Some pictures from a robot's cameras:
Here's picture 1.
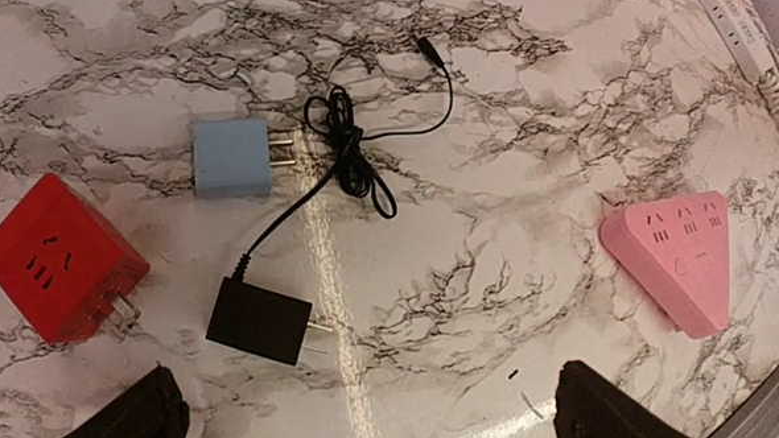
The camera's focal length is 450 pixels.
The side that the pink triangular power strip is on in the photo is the right.
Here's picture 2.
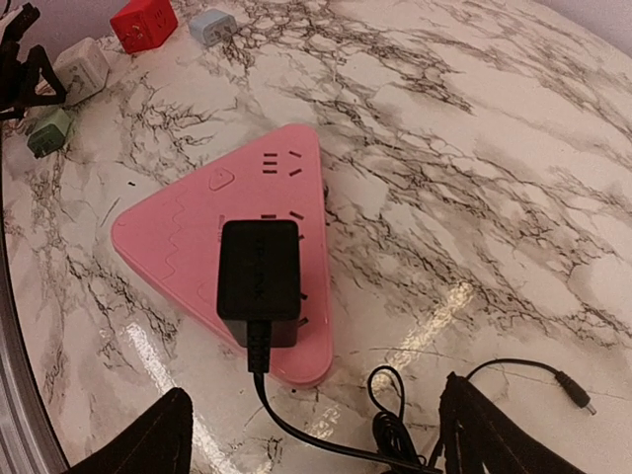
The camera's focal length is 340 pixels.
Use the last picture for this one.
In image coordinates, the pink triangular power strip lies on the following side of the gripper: left.
